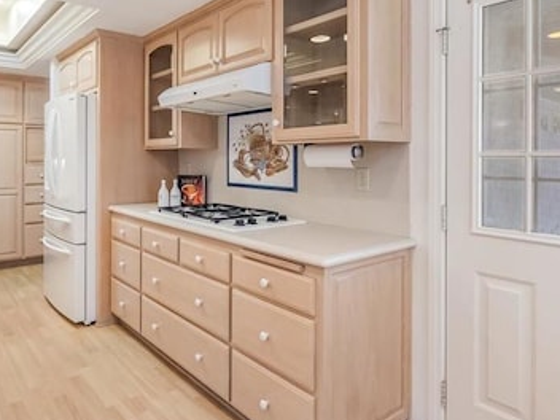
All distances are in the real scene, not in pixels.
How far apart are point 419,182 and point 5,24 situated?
13.7 feet

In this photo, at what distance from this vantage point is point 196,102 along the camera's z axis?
2650 millimetres

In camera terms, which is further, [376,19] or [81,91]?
[81,91]

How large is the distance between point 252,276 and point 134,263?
50.9 inches

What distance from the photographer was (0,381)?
2498mm

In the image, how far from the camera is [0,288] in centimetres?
414

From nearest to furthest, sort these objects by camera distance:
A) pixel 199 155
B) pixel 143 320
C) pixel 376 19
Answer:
pixel 376 19 < pixel 143 320 < pixel 199 155

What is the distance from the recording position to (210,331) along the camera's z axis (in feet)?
7.69

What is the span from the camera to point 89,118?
3153 mm

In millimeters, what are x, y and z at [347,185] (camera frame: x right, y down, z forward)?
(338, -140, 2409)

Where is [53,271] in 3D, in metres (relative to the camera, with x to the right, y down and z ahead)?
(-1.91, 0.51, 3.59)

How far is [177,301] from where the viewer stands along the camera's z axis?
2585 mm

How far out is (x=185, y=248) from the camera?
97.9 inches

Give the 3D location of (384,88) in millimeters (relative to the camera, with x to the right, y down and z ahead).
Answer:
(441, -536, 1968)

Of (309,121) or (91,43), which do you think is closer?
(309,121)

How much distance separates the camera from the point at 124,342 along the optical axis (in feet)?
10.2

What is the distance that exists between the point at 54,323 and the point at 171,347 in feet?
4.23

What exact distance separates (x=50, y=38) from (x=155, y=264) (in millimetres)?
2272

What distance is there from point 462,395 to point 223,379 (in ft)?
3.46

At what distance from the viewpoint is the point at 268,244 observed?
1956 mm

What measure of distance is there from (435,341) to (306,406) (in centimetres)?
66

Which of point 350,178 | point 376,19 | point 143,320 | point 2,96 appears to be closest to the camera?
point 376,19

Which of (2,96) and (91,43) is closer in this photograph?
(91,43)
